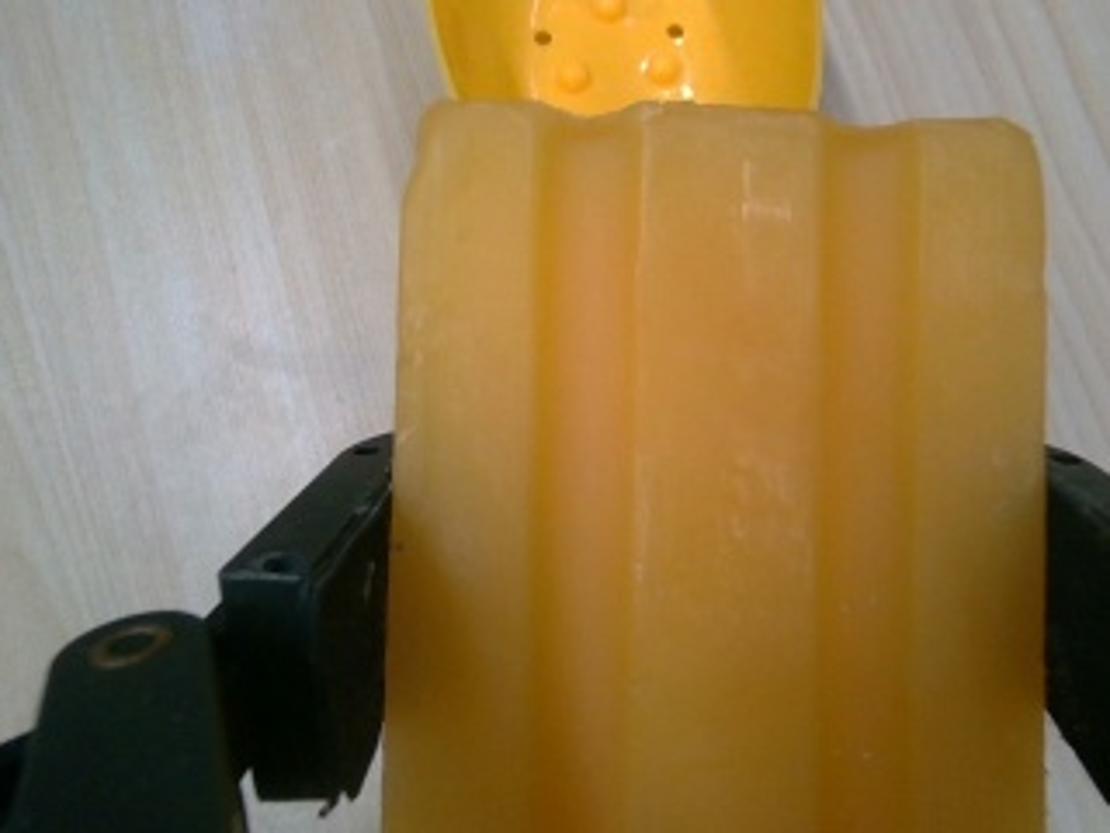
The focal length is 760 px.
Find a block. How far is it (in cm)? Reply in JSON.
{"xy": [723, 470], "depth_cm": 7.3}
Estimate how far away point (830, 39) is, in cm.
21.1
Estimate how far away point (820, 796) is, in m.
0.073
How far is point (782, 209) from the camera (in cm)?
7.4
